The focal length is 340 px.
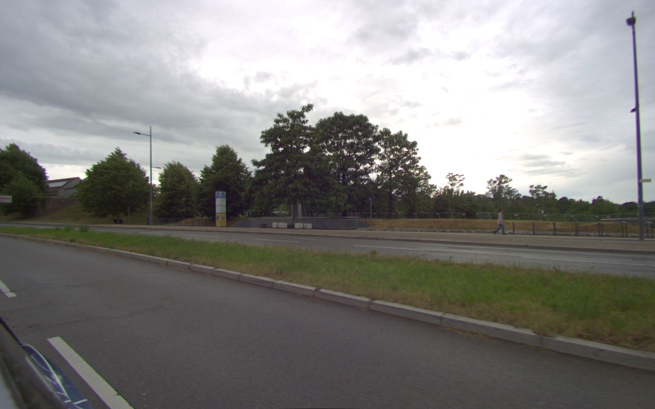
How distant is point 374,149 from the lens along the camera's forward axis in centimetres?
4160

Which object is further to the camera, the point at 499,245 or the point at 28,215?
the point at 28,215

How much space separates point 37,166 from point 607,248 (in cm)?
8318

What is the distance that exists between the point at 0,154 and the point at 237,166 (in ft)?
178

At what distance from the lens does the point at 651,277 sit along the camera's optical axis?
6.14 metres

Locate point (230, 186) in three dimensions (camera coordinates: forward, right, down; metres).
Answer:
(37.62, -10.16, -1.78)

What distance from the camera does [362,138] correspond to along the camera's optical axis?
42149 millimetres

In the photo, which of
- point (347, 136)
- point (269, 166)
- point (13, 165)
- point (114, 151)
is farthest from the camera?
point (13, 165)

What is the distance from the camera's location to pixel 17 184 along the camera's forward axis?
169ft

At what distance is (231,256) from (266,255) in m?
0.99

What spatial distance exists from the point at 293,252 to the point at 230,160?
31218 millimetres

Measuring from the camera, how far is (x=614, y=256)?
10152 millimetres

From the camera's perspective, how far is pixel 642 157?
15231 millimetres

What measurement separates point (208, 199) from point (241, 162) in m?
5.97

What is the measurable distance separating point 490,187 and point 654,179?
42.5 m

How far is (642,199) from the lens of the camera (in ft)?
49.7

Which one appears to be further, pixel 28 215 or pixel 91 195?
pixel 28 215

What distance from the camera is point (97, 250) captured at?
12.5m

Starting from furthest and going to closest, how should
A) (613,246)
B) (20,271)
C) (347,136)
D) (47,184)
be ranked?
(47,184) → (347,136) → (613,246) → (20,271)

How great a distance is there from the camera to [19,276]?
7.85 meters

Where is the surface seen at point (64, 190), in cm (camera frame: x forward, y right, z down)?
(7411, -5607, -267)

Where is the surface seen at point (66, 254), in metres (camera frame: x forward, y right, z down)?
(11.89, -8.94, 1.74)

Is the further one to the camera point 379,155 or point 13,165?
point 13,165
